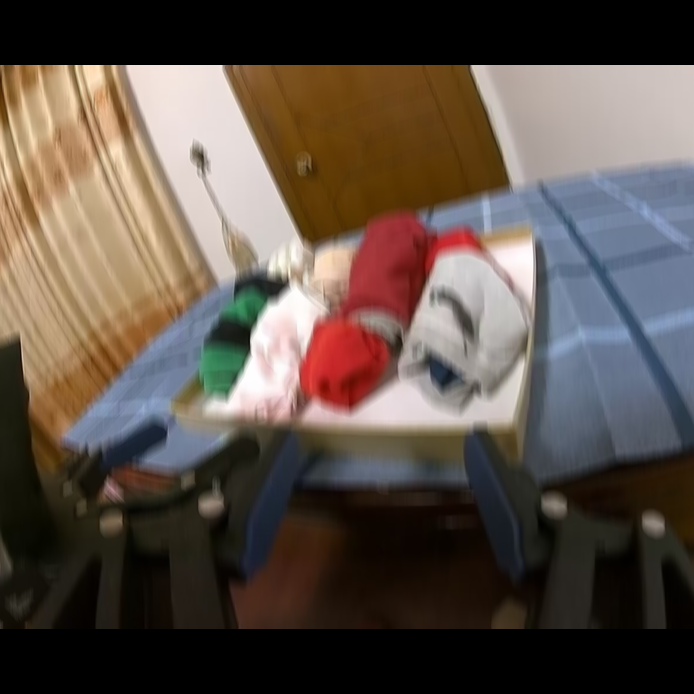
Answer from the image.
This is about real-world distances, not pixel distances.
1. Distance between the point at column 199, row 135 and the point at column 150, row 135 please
The distance is about 247mm.
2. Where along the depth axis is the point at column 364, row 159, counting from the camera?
Maybe 1280mm.
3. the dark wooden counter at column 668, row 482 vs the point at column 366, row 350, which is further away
Probably the point at column 366, row 350.
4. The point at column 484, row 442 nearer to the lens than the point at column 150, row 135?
yep
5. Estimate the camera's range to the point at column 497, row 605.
209mm.
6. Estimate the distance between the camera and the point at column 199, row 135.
It's 1207mm away.
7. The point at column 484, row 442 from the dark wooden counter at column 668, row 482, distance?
I get 117mm.
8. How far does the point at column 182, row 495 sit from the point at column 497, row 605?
Just about 246mm.
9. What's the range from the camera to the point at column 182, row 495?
I'd say 127mm.
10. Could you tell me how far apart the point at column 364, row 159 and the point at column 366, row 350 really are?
That's roughly 1287mm.
